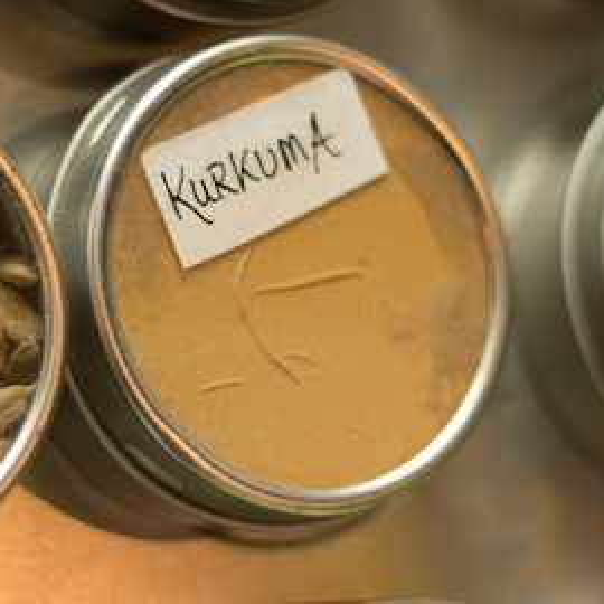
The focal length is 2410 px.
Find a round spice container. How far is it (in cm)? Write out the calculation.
Position in the image: (269, 287)
Endpoints: (256, 533), (287, 36)
Apparent size = sqrt((287 - 256)**2 + (533 - 36)**2) = 498 px
Physical size ~ 6.6 cm
Depth = focal length * physical size / apparent size = 2410 * 6.6 / 498 = 31.9 cm
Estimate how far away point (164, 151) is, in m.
0.312
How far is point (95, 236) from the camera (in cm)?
30.3
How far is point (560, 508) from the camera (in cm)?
36.1
